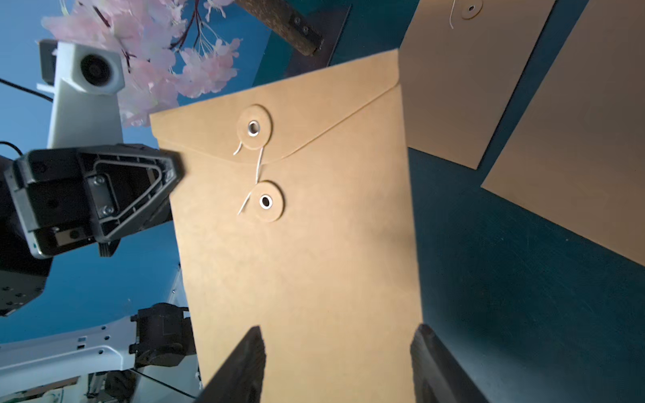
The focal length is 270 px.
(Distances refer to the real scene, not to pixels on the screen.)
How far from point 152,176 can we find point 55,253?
74mm

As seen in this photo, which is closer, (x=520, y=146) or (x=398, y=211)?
(x=398, y=211)

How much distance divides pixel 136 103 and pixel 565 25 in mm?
433

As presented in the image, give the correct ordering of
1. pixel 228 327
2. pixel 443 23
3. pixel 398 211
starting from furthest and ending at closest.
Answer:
pixel 443 23 > pixel 228 327 > pixel 398 211

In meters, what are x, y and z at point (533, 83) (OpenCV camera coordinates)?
(0.212, -0.111, 0.258)

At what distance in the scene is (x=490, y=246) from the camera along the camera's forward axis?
0.850ft

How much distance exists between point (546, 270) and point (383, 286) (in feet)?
0.59

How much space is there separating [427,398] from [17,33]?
80.0 centimetres

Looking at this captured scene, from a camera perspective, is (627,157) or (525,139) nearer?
(627,157)

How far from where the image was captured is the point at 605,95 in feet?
0.71

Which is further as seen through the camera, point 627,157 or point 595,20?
point 595,20

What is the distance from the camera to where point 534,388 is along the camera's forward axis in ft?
0.72

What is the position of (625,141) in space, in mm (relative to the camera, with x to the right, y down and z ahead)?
(242, -45, 203)

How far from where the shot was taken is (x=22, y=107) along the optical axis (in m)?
0.54

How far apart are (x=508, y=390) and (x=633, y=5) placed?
32.6 centimetres

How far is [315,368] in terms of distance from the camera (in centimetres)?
16.9

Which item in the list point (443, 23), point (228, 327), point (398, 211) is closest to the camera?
point (398, 211)

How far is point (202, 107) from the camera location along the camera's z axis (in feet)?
0.55

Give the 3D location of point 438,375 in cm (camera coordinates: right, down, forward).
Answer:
(3.2, 4.4, 7.4)

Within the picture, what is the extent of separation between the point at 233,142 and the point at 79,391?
157.9cm

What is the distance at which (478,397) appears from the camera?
0.215 ft

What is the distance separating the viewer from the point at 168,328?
1.613 ft

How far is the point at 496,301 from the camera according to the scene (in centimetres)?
24.8
